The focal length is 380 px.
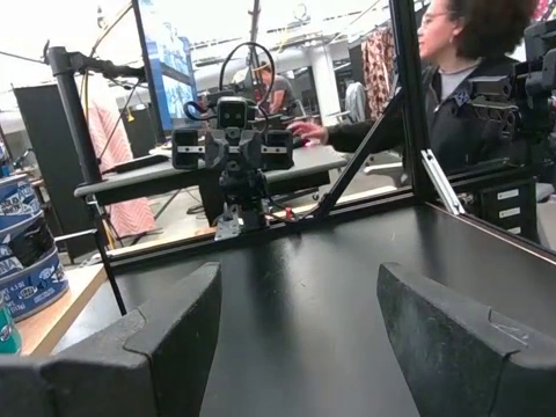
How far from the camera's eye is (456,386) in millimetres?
71

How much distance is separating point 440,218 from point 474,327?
2.163ft

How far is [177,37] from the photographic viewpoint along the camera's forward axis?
4.698 ft

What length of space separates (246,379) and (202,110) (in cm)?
45.8

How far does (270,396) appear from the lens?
13.52 inches

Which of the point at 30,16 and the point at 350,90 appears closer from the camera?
the point at 30,16

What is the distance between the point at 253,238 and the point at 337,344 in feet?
1.305

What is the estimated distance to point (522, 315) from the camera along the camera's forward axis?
381mm

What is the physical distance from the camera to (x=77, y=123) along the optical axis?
1072 mm

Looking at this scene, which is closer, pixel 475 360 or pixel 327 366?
pixel 475 360

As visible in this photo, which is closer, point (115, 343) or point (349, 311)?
point (115, 343)

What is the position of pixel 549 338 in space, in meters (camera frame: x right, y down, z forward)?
(0.046, 0.022, 0.064)

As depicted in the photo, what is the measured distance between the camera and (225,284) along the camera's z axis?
1.954 feet

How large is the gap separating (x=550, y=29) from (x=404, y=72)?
34.3 centimetres

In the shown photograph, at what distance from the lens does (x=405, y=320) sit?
90mm

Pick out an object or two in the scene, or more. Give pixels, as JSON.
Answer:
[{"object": "person", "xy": [454, 70]}]

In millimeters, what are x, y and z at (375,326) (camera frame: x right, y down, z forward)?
(107, 130, 415)

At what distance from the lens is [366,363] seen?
361mm
